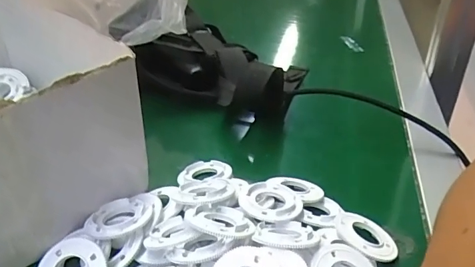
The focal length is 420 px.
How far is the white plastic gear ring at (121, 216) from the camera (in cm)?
27.7
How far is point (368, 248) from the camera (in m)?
0.279
